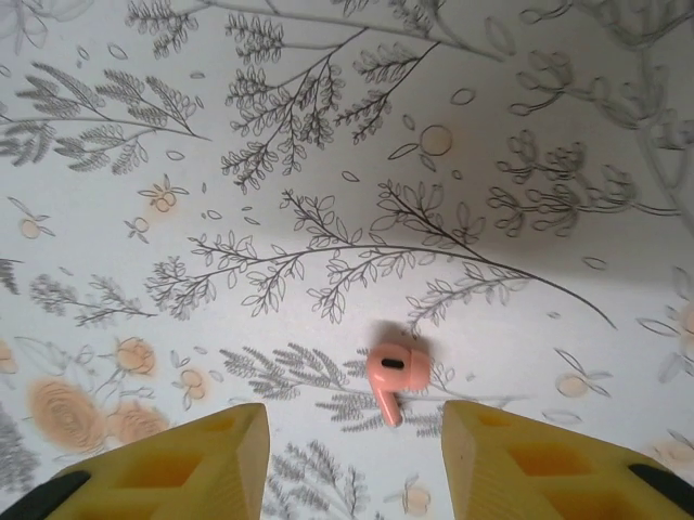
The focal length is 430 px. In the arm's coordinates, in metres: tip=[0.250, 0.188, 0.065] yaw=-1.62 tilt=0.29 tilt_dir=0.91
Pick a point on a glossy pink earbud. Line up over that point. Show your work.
Glossy pink earbud: pixel (396, 368)
Going straight down, the gripper lands at: (391, 322)
Offset right in the image ≈ 0.003 m
Offset up in the image ≈ -0.010 m
Image right, in the arm's axes = (cos(yaw), sin(yaw)) = (cos(-1.62), sin(-1.62)) = (-0.049, -0.999)
Image up, in the arm's axes = (-sin(yaw), cos(yaw)) = (0.999, -0.049)
Move = offset right * image right + offset up * image up = 0.003 * (-0.049, -0.999) + (-0.010) * (0.999, -0.049) = (-0.010, -0.003) m
Target = tip + move = (0.250, 0.188) + (-0.010, -0.003) = (0.240, 0.185) m
Distance to move = sqrt((-0.010)^2 + (-0.003)^2) = 0.010 m
Lined up before moving (within 0.02 m)? 0.010 < 0.02, so yes
